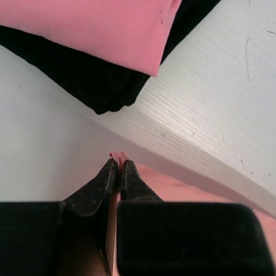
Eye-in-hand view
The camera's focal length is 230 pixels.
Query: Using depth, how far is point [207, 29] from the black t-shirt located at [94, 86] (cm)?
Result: 12.1 cm
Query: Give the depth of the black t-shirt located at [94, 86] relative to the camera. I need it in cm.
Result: 18.5 cm
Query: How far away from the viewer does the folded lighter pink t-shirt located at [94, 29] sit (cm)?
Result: 15.8 cm
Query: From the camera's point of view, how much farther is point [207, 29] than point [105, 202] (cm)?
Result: 13.3 cm
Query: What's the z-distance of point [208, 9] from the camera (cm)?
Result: 20.2 cm
